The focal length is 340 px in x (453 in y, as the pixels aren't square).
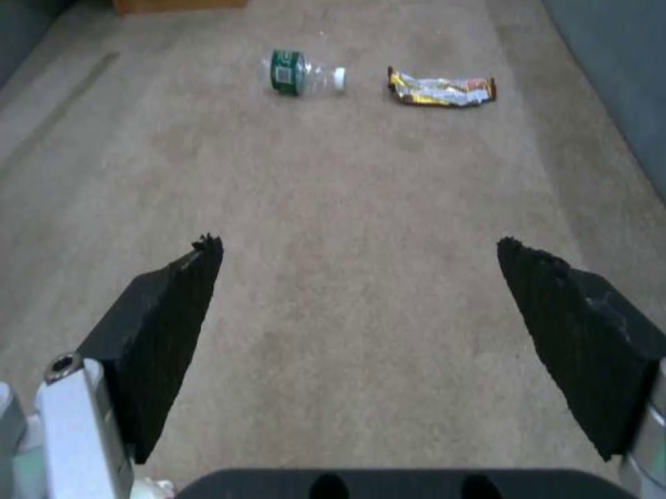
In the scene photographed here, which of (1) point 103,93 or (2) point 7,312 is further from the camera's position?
(1) point 103,93

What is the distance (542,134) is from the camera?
56.0 centimetres

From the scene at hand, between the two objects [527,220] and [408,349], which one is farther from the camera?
[527,220]

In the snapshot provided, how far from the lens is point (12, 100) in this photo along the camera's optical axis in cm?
76.6

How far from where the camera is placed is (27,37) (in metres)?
0.904

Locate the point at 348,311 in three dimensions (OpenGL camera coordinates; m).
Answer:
(0.017, -0.055, -0.408)

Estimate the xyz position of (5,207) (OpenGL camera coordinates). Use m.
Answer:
(-0.549, 0.055, -0.563)

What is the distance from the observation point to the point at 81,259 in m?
0.487

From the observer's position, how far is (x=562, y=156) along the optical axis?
52.7cm

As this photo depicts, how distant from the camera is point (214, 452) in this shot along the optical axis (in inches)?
13.10

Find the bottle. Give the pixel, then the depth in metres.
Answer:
(299,71), 0.657 metres

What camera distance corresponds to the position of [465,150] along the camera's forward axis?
0.554 meters

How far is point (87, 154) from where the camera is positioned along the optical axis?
63.0cm

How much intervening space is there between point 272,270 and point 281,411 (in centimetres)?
14.7

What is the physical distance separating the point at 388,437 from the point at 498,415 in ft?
0.361

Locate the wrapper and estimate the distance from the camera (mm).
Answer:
(442, 91), 628 mm

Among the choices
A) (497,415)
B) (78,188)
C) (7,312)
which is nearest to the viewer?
(497,415)

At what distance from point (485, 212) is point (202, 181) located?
443 mm

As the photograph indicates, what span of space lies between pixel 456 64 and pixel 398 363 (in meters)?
0.542
